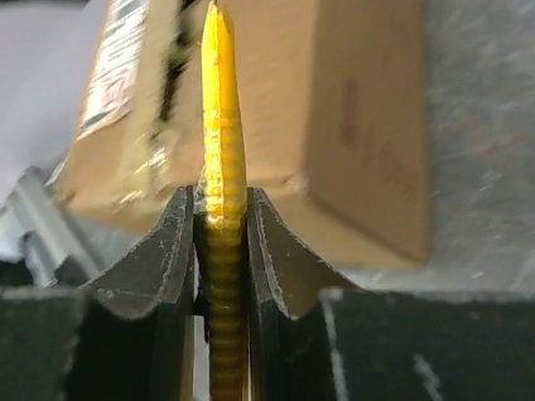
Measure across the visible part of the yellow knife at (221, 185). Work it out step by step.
Real size ~ 1.0 cm
Edges: (204, 186), (247, 185)
Size in the image = sqrt((247 - 204)**2 + (186 - 185)**2) = 43 px
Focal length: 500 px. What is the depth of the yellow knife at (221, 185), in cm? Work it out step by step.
Depth = focal length * real size / size in the image = 500 * 1.0 / 43 = 11.6 cm
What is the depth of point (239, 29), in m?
0.27
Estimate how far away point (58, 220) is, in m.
0.64
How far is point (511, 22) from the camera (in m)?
0.37
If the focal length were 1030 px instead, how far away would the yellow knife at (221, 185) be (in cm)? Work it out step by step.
Depth = focal length * real size / size in the image = 1030 * 1.0 / 43 = 24.0 cm
